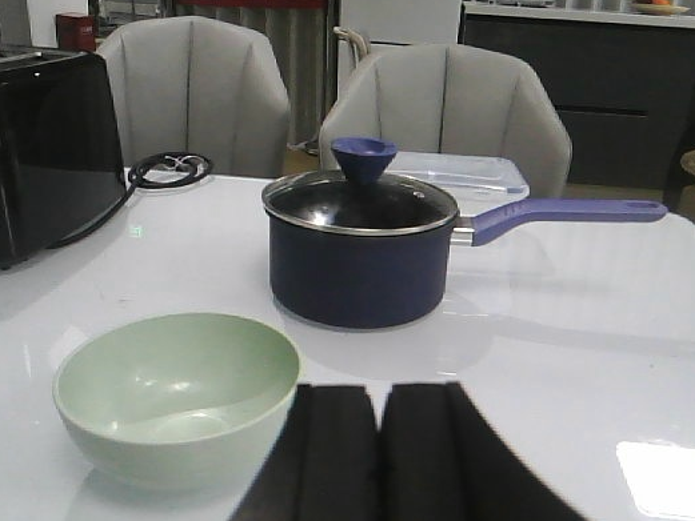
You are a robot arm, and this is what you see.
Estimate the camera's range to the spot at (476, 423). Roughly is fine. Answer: Around 10 centimeters
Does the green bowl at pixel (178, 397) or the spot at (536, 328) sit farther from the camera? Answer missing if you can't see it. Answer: The spot at (536, 328)
